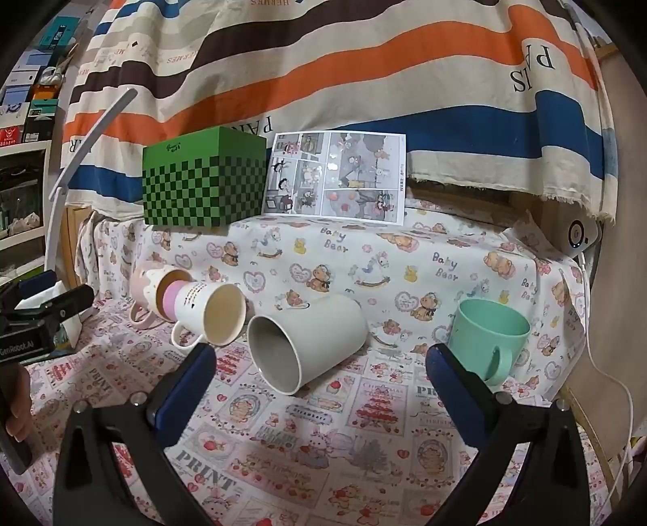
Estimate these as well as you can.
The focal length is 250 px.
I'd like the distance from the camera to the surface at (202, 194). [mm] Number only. 287
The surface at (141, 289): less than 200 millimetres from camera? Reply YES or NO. NO
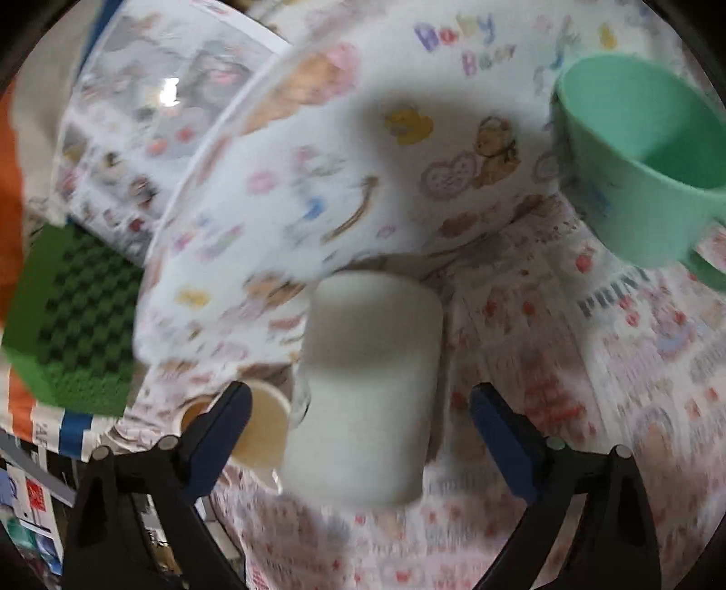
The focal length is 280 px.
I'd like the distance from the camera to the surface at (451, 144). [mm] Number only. 93
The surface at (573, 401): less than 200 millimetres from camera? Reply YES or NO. YES
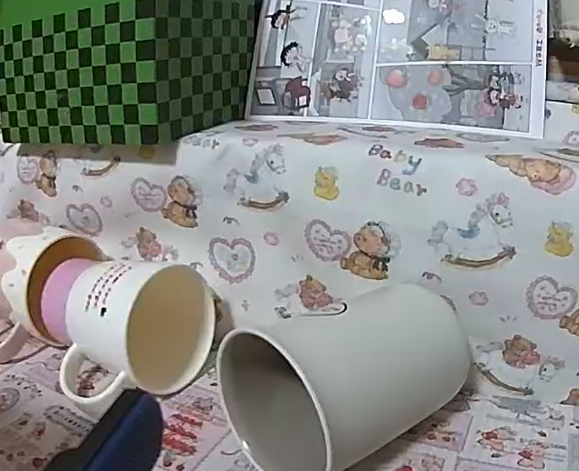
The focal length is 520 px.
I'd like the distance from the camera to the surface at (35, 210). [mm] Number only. 406
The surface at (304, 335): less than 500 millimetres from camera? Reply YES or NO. YES
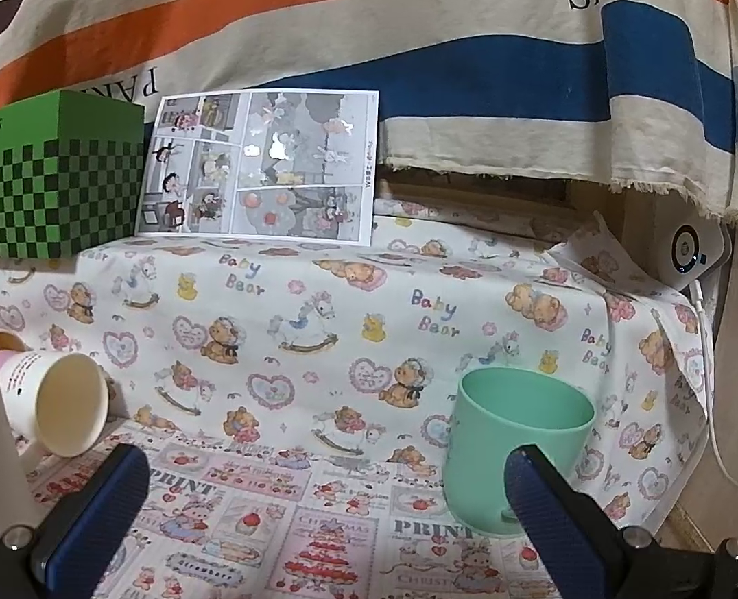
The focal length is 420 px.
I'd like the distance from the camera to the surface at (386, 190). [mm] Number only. 383
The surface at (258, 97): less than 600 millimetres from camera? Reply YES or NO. YES
